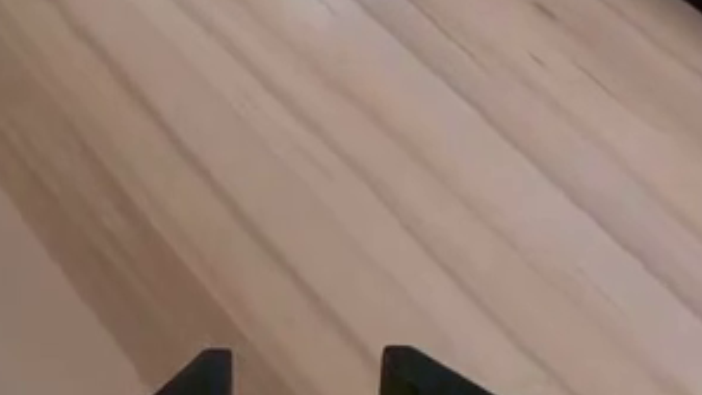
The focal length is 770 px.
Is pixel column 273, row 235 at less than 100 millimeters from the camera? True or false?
false
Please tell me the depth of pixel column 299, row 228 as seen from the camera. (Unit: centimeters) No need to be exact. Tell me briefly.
The estimated depth of pixel column 299, row 228 from the camera is 22 centimeters.
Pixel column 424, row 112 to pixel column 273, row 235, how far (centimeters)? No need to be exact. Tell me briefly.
Pixel column 273, row 235 lies at a distance from pixel column 424, row 112 of about 7 centimeters.
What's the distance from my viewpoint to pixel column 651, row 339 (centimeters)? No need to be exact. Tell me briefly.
The distance between the lens and pixel column 651, row 339 is 23 centimeters.
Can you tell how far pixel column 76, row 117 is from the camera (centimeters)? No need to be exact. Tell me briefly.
The range from the camera to pixel column 76, row 117 is 22 centimeters.
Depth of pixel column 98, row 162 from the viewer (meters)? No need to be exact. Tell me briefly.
Looking through the camera, pixel column 98, row 162 is about 0.21 meters away.
